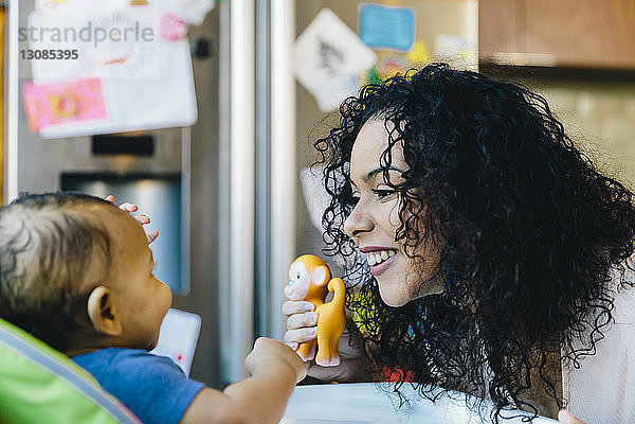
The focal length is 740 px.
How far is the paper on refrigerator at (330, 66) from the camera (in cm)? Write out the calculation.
Opposite edges: (300, 34), (357, 90)
Physical size ≈ 18.9 cm
Size in the image = √((357 - 300)² + (90 - 34)²) = 80 px
Depth = focal length · physical size / size in the image = 740 · 18.9 / 80 = 174.8 cm
